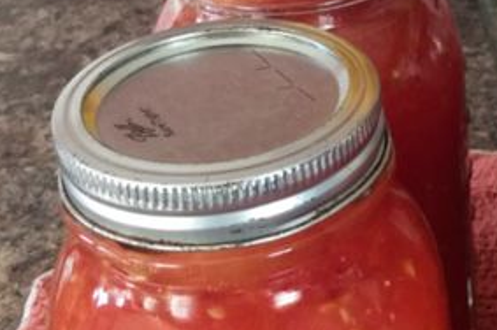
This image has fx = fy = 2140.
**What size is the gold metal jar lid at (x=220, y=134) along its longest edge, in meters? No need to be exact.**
0.09 m.

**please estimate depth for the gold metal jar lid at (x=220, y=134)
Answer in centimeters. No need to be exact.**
Roughly 57 cm from the viewpoint.

